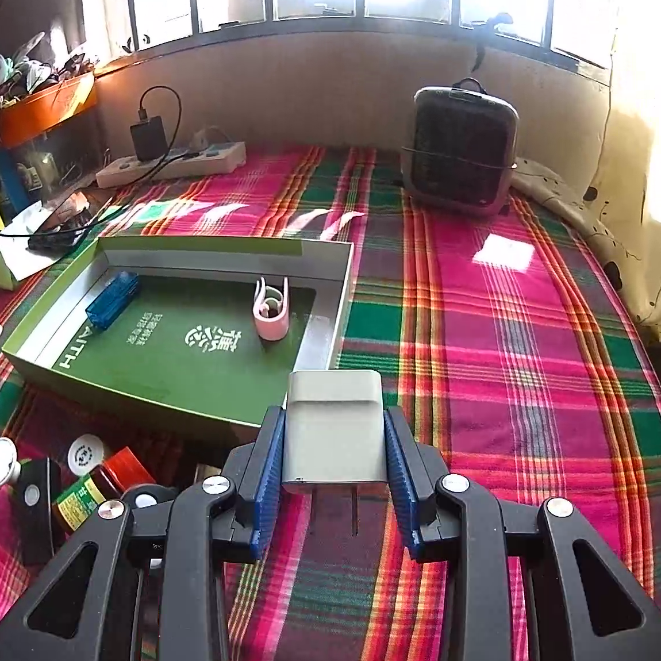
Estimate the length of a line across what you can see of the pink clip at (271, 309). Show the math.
True size ~ 2.3 cm
Edge pixels: (253, 309), (288, 309)
Apparent size = 288 - 253 = 35 px
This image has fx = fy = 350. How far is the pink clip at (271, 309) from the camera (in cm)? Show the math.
Depth = focal length * true size / apparent size = 350 * 2.3 / 35 = 23.0 cm
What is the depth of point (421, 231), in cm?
32.6
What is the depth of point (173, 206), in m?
0.377
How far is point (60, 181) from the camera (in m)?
0.493
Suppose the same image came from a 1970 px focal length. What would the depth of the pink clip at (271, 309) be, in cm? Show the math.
Depth = focal length * true size / apparent size = 1970 * 2.3 / 35 = 129.5 cm
